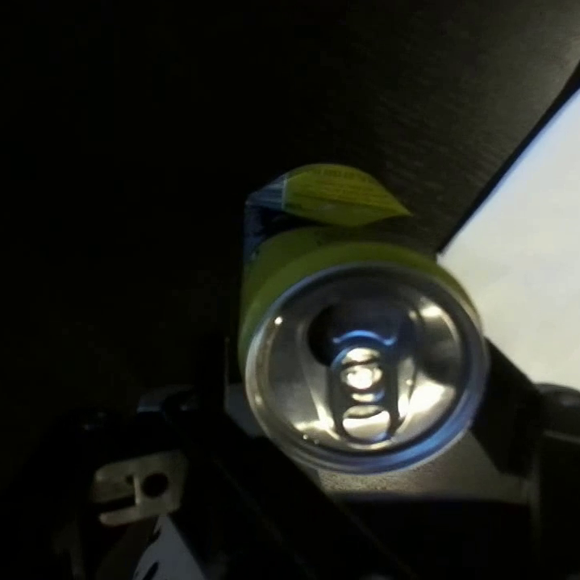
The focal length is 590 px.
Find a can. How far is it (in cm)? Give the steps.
Position in the image: (364, 351)
Edge pixels: (240, 319), (477, 319)
Size in pixels = 477 - 240 = 237 px
Real size ≈ 6.0 cm
Distance from the camera = focal length * real size / size in pixels = 590 * 6.0 / 237 = 14.9 cm
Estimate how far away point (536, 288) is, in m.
0.269
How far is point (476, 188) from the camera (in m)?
0.255
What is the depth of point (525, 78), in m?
0.238
